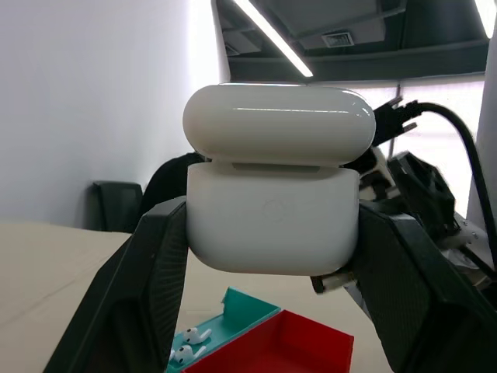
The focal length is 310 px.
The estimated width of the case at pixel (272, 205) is 0.050 metres.
